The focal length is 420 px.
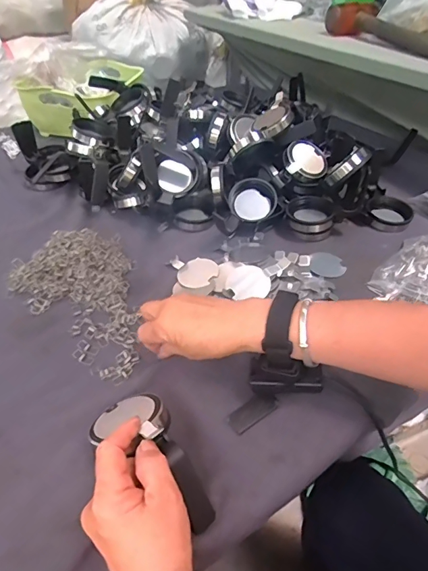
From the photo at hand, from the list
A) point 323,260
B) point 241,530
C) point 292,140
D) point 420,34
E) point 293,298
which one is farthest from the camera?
point 420,34

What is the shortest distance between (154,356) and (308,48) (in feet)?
2.32

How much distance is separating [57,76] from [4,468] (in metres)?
0.83

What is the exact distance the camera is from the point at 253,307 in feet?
1.34

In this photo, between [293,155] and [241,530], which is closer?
[241,530]

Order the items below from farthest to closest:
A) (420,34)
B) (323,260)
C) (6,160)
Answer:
(6,160)
(420,34)
(323,260)

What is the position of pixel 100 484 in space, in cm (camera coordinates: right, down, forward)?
(-8.0, 13.9, 29.7)

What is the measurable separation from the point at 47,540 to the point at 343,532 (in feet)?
0.98

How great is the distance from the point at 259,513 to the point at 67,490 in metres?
0.16

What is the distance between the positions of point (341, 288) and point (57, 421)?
0.36m

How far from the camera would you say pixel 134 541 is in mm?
278

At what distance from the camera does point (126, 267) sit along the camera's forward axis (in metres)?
0.57

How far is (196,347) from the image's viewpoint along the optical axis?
0.41m

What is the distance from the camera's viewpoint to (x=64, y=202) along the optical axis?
71.7 centimetres

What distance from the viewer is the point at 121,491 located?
0.29 m

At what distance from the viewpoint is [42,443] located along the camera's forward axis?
1.304 feet

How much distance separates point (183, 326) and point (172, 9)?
110.1 centimetres

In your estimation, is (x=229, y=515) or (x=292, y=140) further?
(x=292, y=140)

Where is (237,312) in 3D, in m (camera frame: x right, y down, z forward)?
(0.022, 0.026, 0.407)

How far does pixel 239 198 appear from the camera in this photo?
0.66 m

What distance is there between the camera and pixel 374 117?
90.7 cm

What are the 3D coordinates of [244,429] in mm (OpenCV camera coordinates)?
(29, 136, 402)

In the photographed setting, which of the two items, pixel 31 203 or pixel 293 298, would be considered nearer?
pixel 293 298
